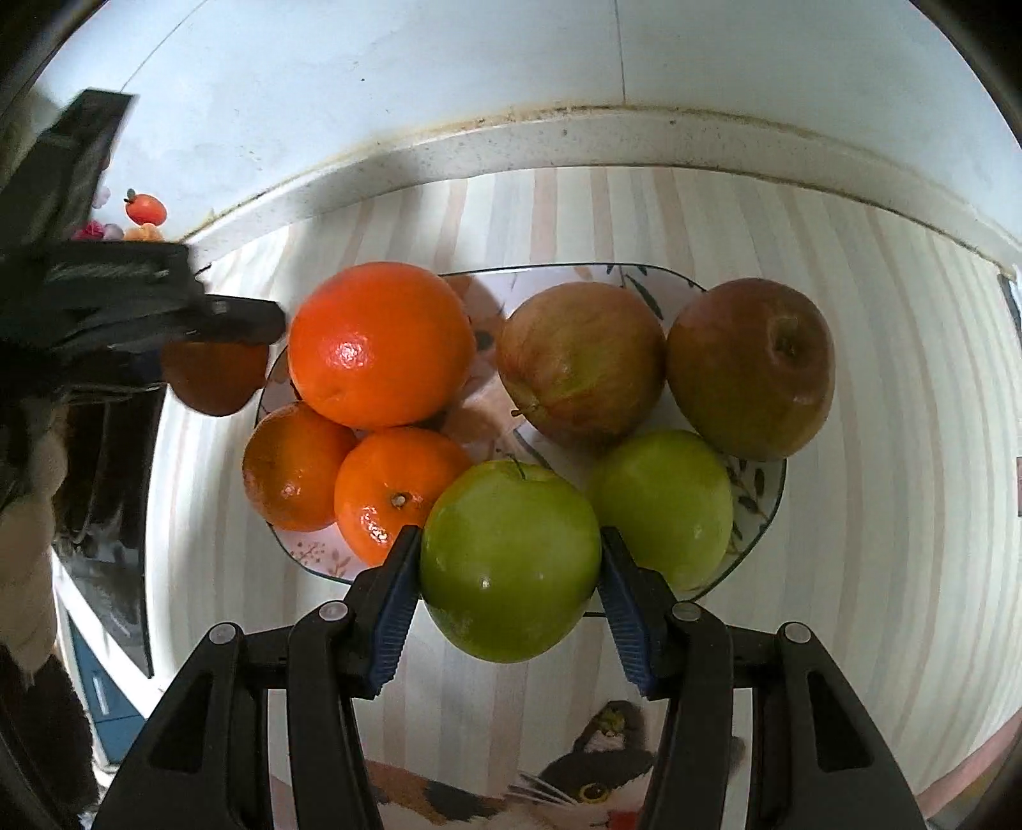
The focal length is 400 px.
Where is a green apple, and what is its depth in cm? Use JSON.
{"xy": [509, 565], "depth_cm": 9.3}
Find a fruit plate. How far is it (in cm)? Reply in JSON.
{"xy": [480, 422], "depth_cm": 19.3}
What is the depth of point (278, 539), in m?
0.181
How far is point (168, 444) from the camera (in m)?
0.269
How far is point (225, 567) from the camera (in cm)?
22.2
